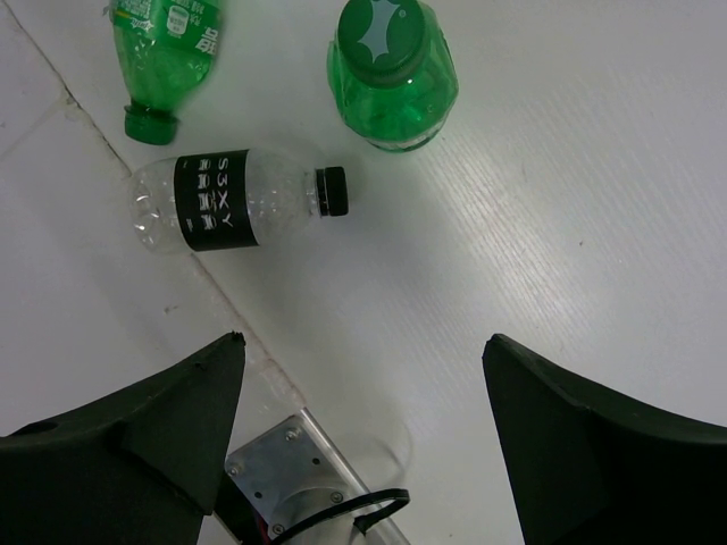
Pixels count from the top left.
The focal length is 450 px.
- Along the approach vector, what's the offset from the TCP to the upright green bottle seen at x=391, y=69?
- approx. 6.8 cm
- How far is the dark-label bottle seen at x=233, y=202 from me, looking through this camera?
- approx. 26.2 cm
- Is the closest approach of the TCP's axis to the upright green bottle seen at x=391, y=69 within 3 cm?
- no
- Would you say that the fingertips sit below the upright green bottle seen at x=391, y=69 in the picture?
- yes
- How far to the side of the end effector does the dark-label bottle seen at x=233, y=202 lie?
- left by 7.7 cm
